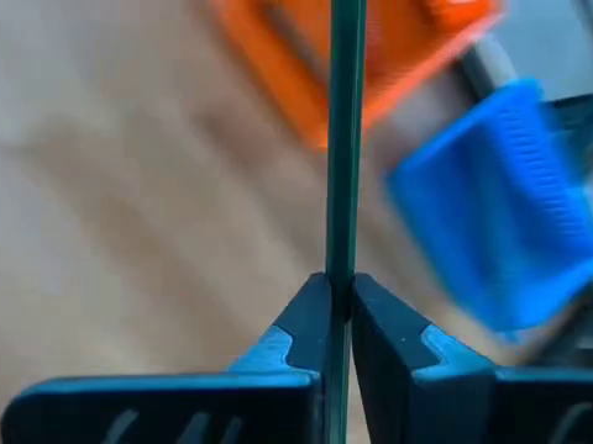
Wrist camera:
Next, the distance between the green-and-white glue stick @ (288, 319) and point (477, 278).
not in the image
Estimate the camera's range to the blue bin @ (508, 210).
325 mm
